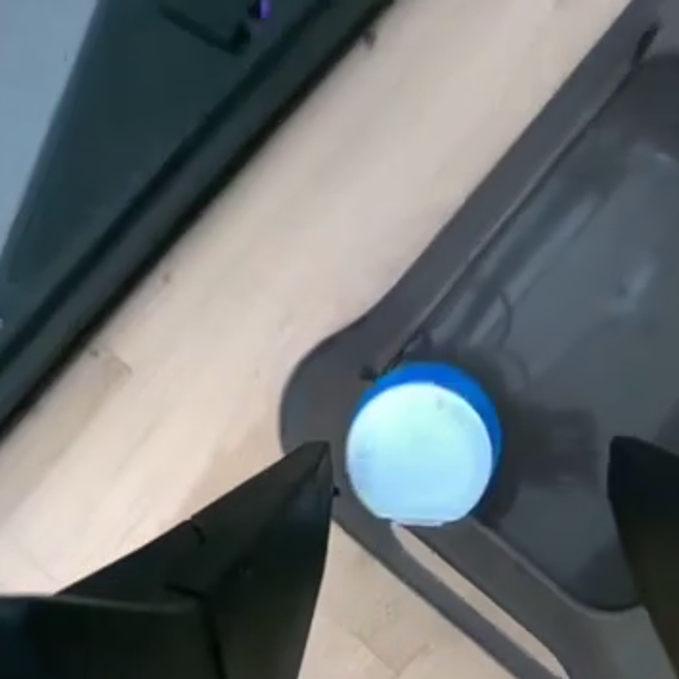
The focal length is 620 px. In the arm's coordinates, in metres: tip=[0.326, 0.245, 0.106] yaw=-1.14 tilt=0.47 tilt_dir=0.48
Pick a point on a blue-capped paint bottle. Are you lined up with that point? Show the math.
Blue-capped paint bottle: pixel (423, 444)
Going straight down, the gripper lands at: (465, 458)
Offset right in the image ≈ -0.007 m
Offset up in the image ≈ 0.002 m
Image right, in the arm's axes = (cos(yaw), sin(yaw)) = (cos(-1.14), sin(-1.14)) = (0.418, -0.909)
Image up, in the arm's axes = (-sin(yaw), cos(yaw)) = (0.909, 0.418)
Move = offset right · image right + offset up · image up = -0.007 · (0.418, -0.909) + 0.002 · (0.909, 0.418) = (-0.001, 0.007) m
Goal = tip + move = (0.326, 0.245) + (-0.001, 0.007) = (0.325, 0.252) m
Length of the move = √((-0.001)² + 0.007²) = 0.007 m
Lined up (within 0.02 m)? 0.007 < 0.02, so yes
